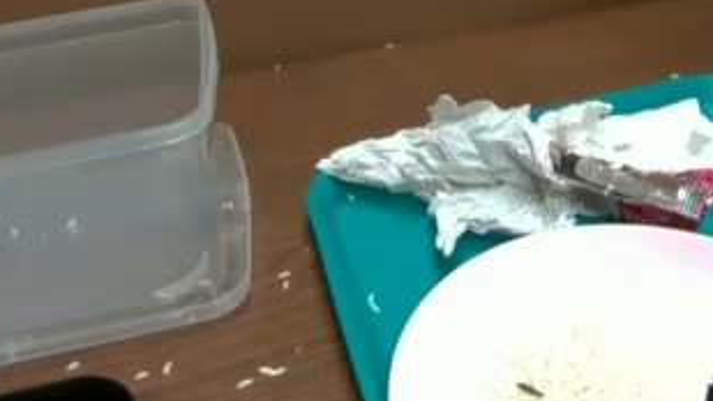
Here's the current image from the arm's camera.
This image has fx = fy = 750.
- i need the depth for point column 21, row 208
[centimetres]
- 31.6 cm
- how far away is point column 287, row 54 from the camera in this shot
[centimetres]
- 60.8 cm
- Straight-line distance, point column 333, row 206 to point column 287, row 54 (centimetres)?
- 22.8 cm
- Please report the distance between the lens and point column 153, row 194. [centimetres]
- 32.6 cm
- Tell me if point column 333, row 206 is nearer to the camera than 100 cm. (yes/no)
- Yes
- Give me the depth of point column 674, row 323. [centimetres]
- 31.5 cm
